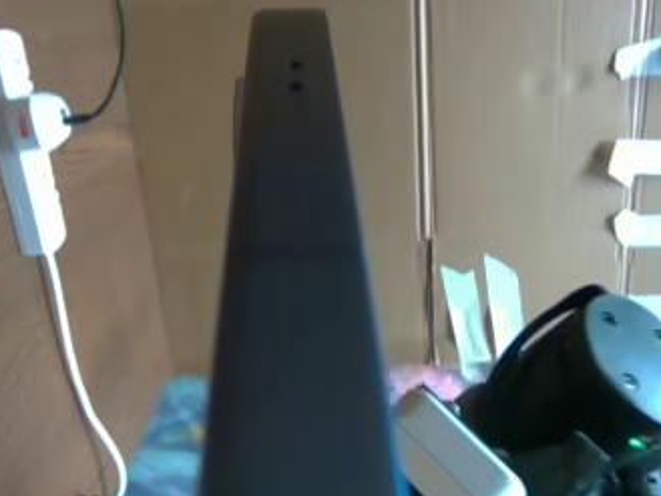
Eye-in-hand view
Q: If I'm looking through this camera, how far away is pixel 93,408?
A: 75.4 centimeters
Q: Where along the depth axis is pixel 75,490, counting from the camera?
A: 68.8 centimeters
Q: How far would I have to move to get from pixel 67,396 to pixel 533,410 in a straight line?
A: 58.0 centimeters
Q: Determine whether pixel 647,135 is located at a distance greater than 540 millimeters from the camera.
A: yep
